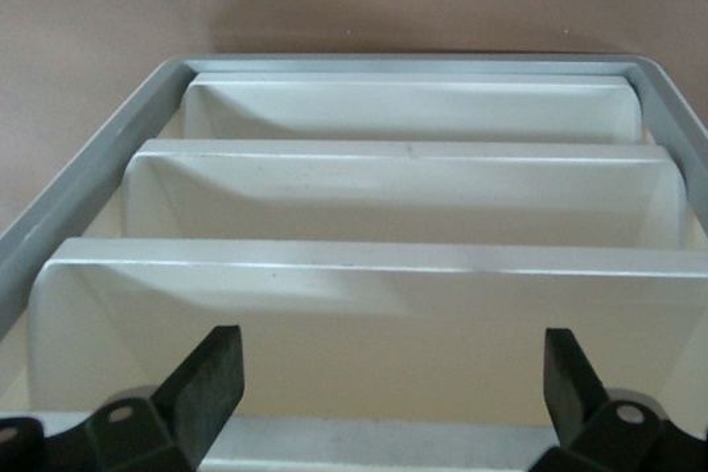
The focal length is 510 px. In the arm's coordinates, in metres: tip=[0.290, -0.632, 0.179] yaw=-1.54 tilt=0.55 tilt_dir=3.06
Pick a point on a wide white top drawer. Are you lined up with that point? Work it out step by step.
Wide white top drawer: pixel (396, 442)
Going straight down, the gripper lands at: (403, 290)
Error right in the picture ≈ 0.004 m
Error up in the picture ≈ 0.007 m (measured in the arm's xy plane; from this camera angle, the point appears below the landing spot)
Picture right, in the arm's axes = (cos(yaw), sin(yaw)) = (cos(-1.54), sin(-1.54)) = (0.031, -1.000)
Picture up, in the arm's axes = (-sin(yaw), cos(yaw)) = (1.000, 0.031)
Move = error right × picture right + error up × picture up = 0.004 × (0.031, -1.000) + 0.007 × (1.000, 0.031) = (0.007, -0.004) m
Goal = tip + move = (0.290, -0.632) + (0.007, -0.004) = (0.297, -0.636) m
Length of the move = √(0.007² + (-0.004)²) = 0.008 m
Lined up (within 0.02 m)? 0.008 < 0.02, so yes
